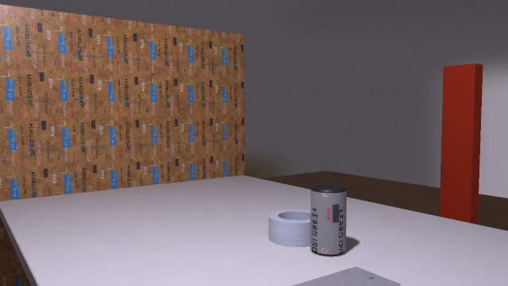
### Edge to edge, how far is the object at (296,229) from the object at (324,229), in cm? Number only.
0.6

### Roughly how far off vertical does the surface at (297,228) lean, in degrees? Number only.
0

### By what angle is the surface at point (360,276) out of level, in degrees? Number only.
0

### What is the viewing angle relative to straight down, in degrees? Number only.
86

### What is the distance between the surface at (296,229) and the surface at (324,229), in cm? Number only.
7.3

